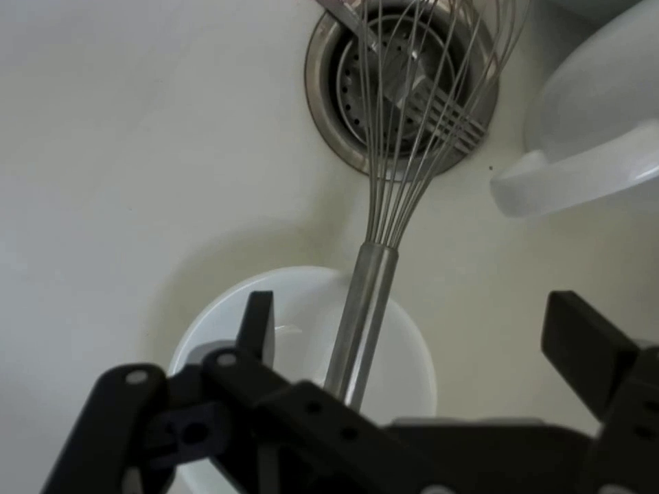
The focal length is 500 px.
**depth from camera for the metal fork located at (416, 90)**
I'd estimate 27.8 cm.

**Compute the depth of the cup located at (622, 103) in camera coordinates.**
Around 18.9 cm.

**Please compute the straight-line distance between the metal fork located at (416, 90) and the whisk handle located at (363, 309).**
Estimated: 12.9 cm.

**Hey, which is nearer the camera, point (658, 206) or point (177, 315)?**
Point (658, 206), I think.

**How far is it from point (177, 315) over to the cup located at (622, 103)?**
Best guess: 22.2 cm.

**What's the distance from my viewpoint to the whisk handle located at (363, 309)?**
Close to 23.0 cm.

